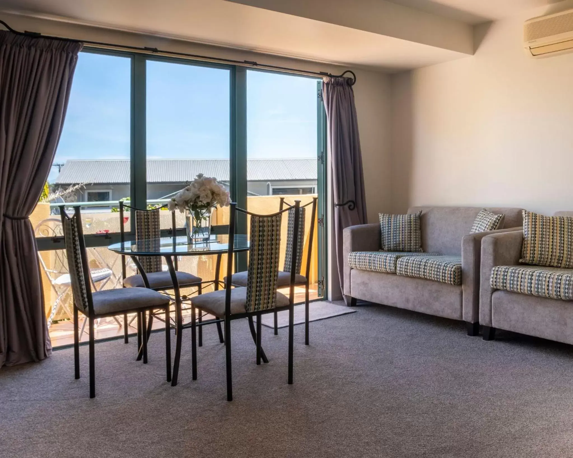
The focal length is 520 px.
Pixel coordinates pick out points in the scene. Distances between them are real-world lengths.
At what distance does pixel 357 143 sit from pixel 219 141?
140cm

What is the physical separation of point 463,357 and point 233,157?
2.48m

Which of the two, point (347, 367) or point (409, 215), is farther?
point (409, 215)

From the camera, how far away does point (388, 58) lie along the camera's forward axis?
15.8 ft

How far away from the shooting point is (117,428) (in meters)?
2.39

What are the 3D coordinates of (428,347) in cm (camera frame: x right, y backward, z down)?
(96, -357, 81)

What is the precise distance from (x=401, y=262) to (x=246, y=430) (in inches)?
88.9

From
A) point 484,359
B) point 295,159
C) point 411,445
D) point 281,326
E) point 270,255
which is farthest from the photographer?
point 295,159

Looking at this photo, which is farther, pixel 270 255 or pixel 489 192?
pixel 489 192

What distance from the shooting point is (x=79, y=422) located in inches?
96.9

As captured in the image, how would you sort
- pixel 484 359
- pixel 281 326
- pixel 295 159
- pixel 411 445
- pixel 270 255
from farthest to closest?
pixel 295 159
pixel 281 326
pixel 484 359
pixel 270 255
pixel 411 445

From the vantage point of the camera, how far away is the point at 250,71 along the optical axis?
4668 mm

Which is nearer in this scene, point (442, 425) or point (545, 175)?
point (442, 425)

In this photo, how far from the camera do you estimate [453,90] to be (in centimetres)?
491

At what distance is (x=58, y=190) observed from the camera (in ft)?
12.5

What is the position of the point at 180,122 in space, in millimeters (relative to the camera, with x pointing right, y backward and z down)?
(-871, -4305, -871)

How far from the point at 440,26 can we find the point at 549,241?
2.03m

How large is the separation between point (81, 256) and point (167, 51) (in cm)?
202

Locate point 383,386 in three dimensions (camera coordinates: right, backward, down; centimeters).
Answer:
(53, -285, 86)

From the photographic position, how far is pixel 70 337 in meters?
3.85

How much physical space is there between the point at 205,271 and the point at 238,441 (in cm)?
243

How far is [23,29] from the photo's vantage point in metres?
3.49

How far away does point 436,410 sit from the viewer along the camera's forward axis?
8.33 feet
